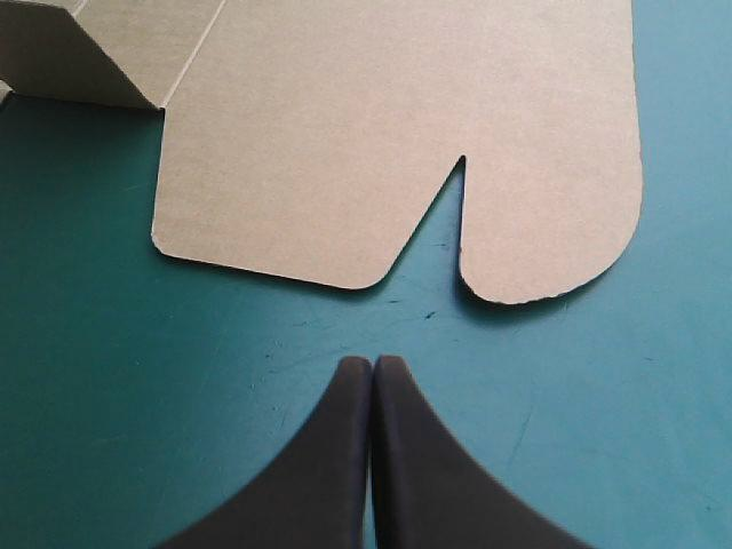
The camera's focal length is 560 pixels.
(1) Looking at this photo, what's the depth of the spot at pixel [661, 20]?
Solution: Around 13.6 in.
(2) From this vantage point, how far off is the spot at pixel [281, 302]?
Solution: Depth: 10.2 in.
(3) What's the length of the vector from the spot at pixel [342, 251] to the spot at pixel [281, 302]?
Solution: Straight line: 1.5 in.
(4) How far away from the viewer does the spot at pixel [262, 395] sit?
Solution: That's 9.4 in.
